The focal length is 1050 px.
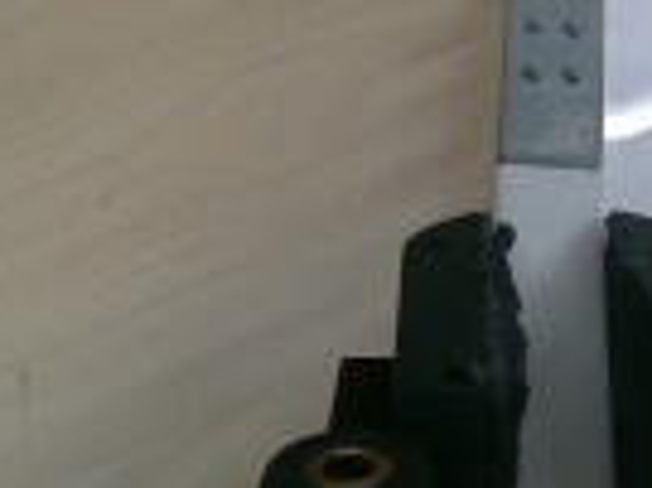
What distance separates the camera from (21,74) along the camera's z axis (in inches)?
8.29

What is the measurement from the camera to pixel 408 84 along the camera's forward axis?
8.12 inches

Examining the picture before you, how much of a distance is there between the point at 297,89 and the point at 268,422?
0.219 feet

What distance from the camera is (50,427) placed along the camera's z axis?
180mm

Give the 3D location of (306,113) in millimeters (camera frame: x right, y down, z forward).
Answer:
(-3, -25, 204)

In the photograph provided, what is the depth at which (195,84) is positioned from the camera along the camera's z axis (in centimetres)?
20.8

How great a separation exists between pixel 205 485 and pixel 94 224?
0.052 metres

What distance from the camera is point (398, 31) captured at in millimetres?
212

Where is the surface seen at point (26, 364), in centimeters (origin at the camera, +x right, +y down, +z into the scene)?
(-5.0, 2.0, 18.4)

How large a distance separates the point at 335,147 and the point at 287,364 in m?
0.044

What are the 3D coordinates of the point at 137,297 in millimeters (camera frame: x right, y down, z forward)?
(-32, 9, 189)

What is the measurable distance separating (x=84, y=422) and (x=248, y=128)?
0.062 m

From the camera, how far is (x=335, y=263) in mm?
189

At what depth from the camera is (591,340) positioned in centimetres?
10.4

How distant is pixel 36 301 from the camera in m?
0.189

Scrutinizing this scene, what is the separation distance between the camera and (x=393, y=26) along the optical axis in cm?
21.3
